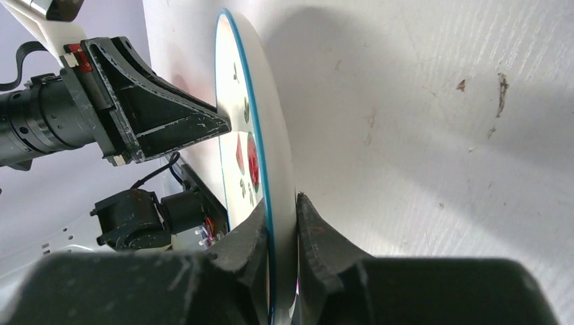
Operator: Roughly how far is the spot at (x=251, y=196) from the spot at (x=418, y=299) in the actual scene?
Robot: 192 mm
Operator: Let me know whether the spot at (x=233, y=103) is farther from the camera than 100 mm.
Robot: yep
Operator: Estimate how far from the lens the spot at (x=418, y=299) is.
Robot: 30 mm
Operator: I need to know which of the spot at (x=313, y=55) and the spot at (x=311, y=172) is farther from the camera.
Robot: the spot at (x=311, y=172)
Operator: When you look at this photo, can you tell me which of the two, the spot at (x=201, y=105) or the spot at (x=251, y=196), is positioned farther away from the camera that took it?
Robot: the spot at (x=201, y=105)
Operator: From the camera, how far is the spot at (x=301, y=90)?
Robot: 222 mm
